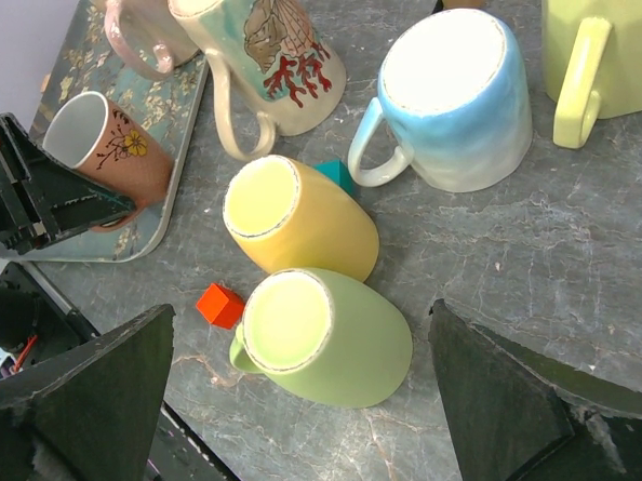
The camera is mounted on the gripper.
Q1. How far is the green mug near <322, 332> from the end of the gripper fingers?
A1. ~4 inches.

